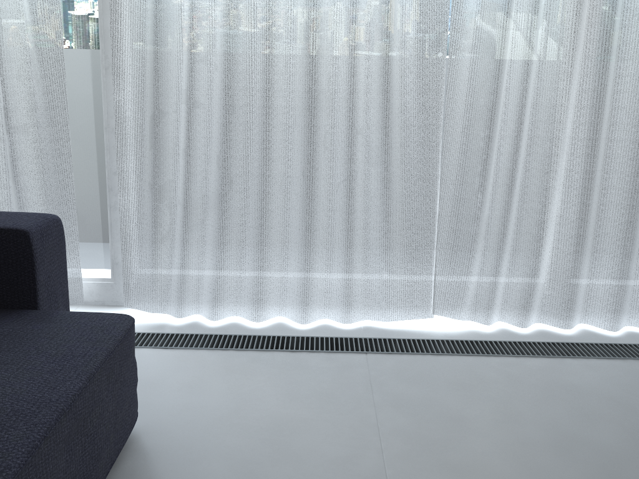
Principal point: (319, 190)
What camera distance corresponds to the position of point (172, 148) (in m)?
1.91

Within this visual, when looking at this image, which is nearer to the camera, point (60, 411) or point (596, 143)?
point (60, 411)

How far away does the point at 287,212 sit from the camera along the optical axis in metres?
1.97

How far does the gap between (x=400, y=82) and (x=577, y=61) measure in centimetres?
58

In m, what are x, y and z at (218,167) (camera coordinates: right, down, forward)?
(-0.34, -0.08, 1.89)

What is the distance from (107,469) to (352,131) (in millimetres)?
1195

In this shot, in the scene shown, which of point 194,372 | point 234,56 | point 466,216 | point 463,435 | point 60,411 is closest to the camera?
point 60,411

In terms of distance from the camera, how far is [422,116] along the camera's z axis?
6.12 ft

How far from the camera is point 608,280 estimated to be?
1968mm

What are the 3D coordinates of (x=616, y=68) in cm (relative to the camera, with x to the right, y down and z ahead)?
(101, -41, 187)

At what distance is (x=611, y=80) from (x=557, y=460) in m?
1.24

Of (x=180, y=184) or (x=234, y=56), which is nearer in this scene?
(x=234, y=56)

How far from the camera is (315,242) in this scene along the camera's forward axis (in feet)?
6.33

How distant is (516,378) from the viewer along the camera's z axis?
1.66 meters

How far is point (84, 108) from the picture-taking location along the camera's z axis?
202cm

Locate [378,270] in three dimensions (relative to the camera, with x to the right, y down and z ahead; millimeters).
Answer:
(210, 285, 1964)

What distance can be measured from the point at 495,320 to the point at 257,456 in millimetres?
1087

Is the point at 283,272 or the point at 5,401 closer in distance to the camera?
the point at 5,401

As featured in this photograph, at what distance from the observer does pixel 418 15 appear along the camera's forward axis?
180 cm

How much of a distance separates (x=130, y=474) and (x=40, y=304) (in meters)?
0.47

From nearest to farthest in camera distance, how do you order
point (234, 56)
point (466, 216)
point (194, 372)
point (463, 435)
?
point (463, 435), point (194, 372), point (234, 56), point (466, 216)

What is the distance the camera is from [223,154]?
1.86m

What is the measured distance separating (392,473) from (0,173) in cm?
165
